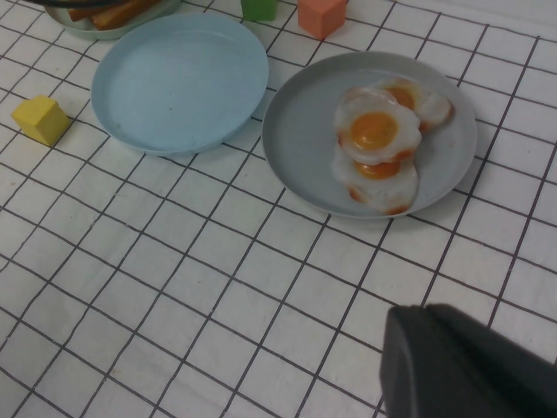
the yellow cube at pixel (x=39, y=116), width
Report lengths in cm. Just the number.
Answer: 4.9
